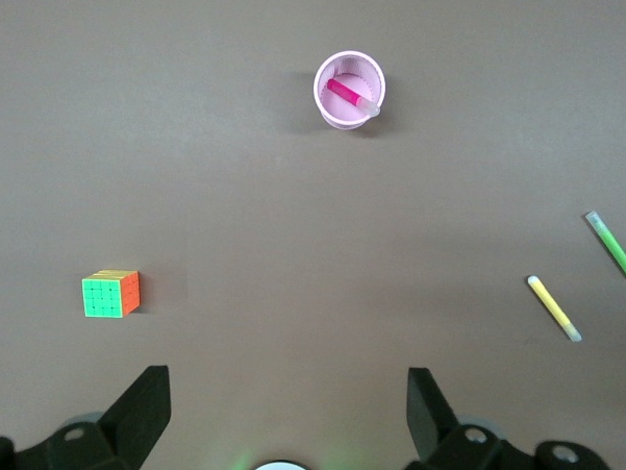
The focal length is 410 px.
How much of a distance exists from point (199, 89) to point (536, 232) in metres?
0.565

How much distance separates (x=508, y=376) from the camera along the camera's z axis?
2.170 ft

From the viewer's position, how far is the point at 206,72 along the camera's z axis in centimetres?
61.0

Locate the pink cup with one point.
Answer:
(332, 110)

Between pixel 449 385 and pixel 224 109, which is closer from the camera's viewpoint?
pixel 224 109

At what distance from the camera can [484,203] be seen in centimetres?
61.9

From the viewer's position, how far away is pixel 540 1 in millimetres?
571

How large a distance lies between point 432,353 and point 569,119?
0.416 m

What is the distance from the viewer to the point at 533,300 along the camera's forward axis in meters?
0.639

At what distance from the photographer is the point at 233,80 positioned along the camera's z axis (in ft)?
2.003

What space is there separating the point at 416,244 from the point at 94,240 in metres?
0.523

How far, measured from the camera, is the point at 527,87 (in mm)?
590

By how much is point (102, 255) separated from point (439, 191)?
55.3 centimetres

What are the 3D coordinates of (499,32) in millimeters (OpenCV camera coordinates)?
(269, -292, 580)

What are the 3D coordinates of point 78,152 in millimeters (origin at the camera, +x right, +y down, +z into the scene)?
(-373, -131, 640)

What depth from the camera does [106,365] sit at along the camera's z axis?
69.7 cm

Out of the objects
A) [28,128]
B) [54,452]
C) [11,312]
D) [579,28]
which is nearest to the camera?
[54,452]

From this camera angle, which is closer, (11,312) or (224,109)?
(224,109)
